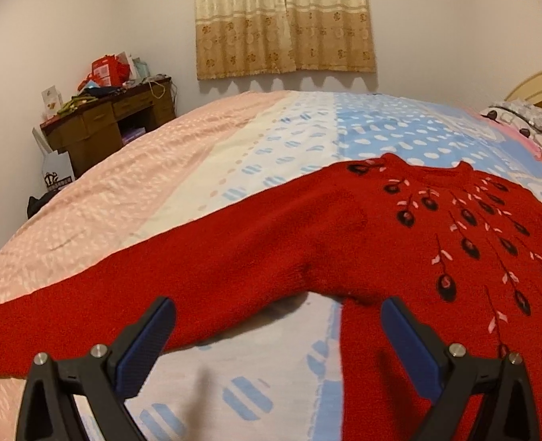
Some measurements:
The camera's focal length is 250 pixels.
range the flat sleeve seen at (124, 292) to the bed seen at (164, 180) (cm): 20.4
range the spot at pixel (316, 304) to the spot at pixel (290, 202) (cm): 11.8
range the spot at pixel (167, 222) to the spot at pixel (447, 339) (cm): 27.1
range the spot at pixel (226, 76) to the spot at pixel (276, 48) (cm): 47.3
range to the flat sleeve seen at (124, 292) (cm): 16.5
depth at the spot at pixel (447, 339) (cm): 11.0
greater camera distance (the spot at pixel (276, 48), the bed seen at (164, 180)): spot at pixel (276, 48)
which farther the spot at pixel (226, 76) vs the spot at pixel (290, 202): spot at pixel (226, 76)
